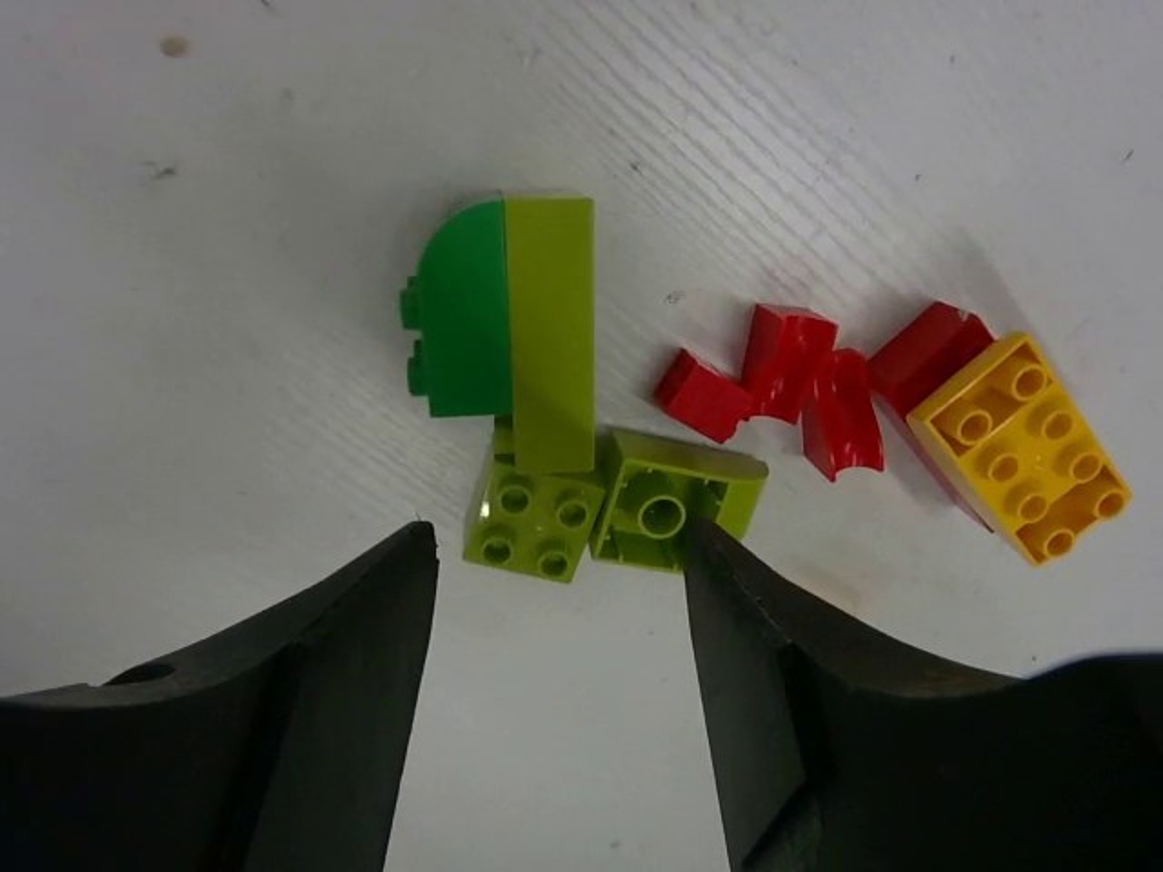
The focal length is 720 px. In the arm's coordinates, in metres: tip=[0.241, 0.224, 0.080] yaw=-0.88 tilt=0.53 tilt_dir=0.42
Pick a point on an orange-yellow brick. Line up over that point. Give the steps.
Orange-yellow brick: pixel (1003, 427)
Spot straight below the gripper: (546, 479)
Error right in the picture ≈ 0.113 m
Error up in the picture ≈ 0.010 m
Picture right, in the arm's axes = (cos(yaw), sin(yaw)) = (cos(-0.88), sin(-0.88)) = (0.637, -0.771)
Picture up, in the arm's axes = (-sin(yaw), cos(yaw)) = (0.771, 0.637)
Move = error right · picture right + error up · picture up = 0.113 · (0.637, -0.771) + 0.010 · (0.771, 0.637) = (0.080, -0.081) m
Goal = tip + move = (0.241, 0.224) + (0.080, -0.081) = (0.321, 0.143) m
Distance to move = √(0.080² + (-0.081)²) = 0.114 m
Lined up to begin with (within 0.02 m)? 0.114 ≥ 0.02, so no
